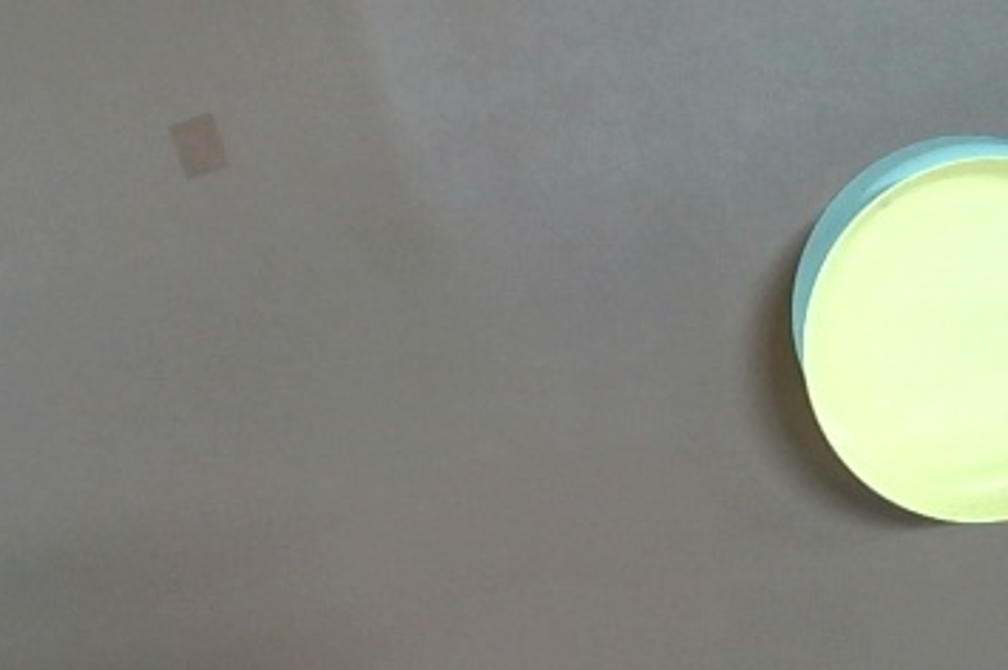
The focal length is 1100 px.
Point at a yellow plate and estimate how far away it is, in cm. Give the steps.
Pixel: (986, 308)
Endpoints: (983, 160), (983, 520)
Span in pixels = 520 - 160 = 360 px
Actual span ≈ 18.9 cm
Depth = focal length * actual span / span in pixels = 1100 * 18.9 / 360 = 57.8 cm
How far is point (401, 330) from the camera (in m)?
0.581
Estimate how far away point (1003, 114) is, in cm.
57.3
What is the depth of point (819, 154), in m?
0.574
